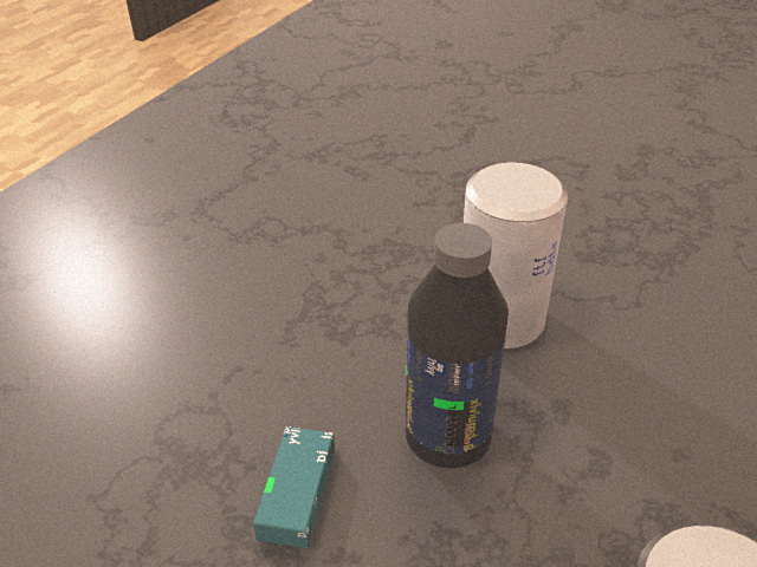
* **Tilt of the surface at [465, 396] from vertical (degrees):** 0
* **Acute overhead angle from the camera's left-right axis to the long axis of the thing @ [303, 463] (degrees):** 80
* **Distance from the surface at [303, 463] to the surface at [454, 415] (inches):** 3.8
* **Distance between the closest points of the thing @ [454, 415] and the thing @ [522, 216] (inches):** 2.1
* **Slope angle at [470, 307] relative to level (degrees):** 64
